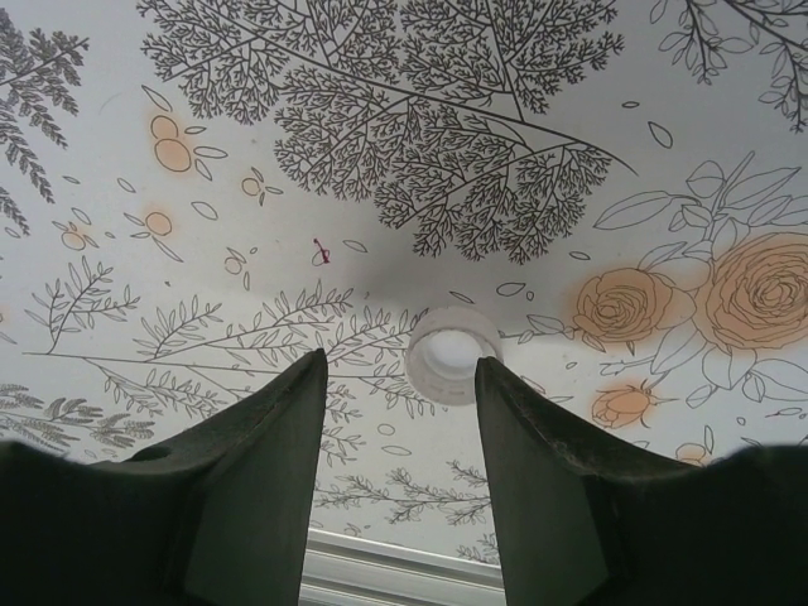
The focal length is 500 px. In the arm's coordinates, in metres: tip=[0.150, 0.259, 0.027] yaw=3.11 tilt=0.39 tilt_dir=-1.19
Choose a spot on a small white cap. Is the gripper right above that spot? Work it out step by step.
Small white cap: at (450, 337)
Going straight down, the gripper lands at: (409, 334)
Offset right in the image ≈ 0.013 m
Offset up in the image ≈ 0.000 m
Image right, in the arm's axes = (cos(yaw), sin(yaw)) = (cos(3.11), sin(3.11)) = (-1.000, 0.032)
Image up, in the arm's axes = (-sin(yaw), cos(yaw)) = (-0.032, -1.000)
Move = offset right · image right + offset up · image up = 0.013 · (-1.000, 0.032) + 0.000 · (-0.032, -1.000) = (-0.013, 0.000) m
Goal = tip + move = (0.150, 0.259) + (-0.013, 0.000) = (0.137, 0.259) m
Distance to move = √((-0.013)² + 0.000²) = 0.013 m
Lined up (within 0.02 m)? 0.013 < 0.02, so yes
